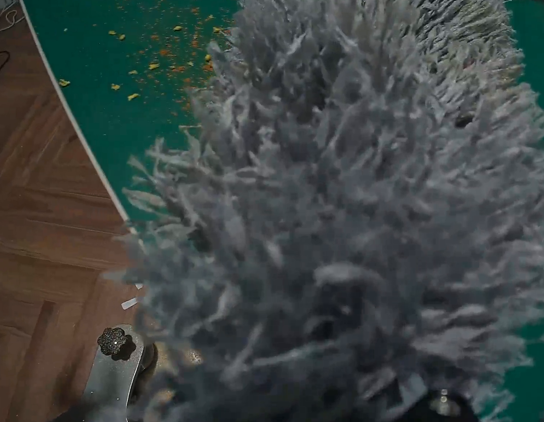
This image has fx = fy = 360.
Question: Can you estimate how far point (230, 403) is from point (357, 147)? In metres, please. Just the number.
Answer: 0.066

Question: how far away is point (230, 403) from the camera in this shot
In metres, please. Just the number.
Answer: 0.069

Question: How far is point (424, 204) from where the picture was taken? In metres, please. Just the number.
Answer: 0.083

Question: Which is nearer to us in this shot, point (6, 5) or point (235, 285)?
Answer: point (235, 285)

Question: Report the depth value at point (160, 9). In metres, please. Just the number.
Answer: 0.206

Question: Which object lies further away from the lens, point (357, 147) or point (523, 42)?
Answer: point (523, 42)

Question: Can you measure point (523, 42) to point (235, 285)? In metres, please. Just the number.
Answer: 0.274

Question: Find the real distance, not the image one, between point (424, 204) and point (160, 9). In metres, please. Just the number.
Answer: 0.199

